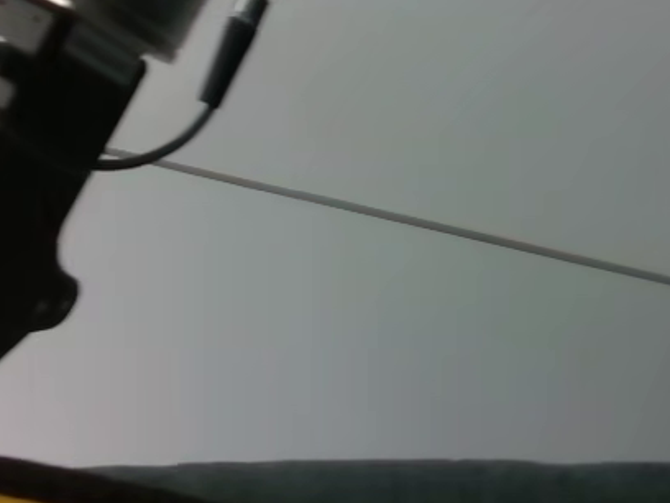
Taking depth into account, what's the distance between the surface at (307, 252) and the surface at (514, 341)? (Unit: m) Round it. 0.14
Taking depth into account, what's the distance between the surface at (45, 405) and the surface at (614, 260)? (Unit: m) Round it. 0.34
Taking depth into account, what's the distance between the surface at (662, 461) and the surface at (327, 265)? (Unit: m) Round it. 0.22
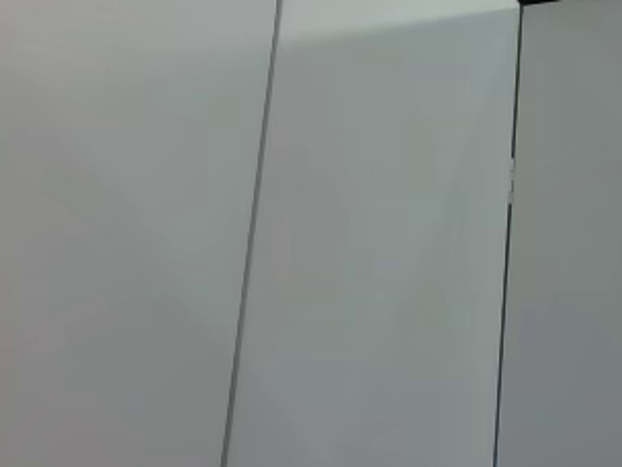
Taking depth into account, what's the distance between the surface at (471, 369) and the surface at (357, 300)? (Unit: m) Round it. 0.19
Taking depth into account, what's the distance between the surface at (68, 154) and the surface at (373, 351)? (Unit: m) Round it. 0.30
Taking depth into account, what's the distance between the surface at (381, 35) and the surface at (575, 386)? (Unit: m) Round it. 0.33
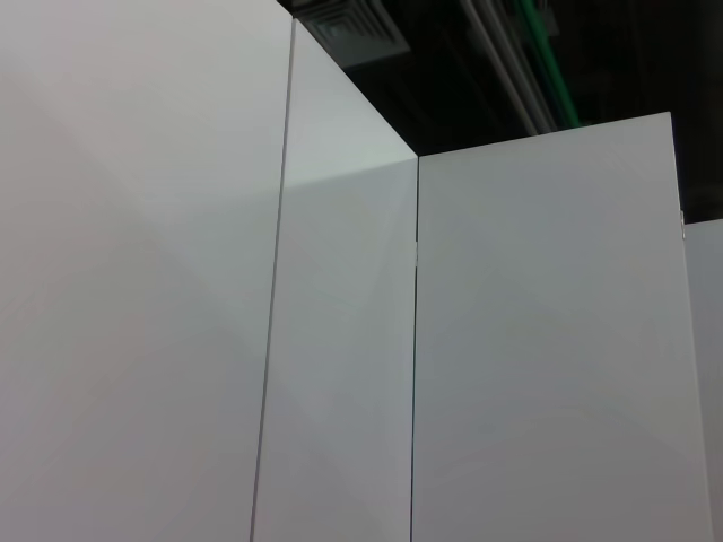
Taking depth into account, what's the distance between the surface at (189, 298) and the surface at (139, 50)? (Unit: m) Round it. 0.20
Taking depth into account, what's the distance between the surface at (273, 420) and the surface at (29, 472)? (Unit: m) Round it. 0.27
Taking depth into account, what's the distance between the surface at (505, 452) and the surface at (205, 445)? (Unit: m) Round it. 0.48
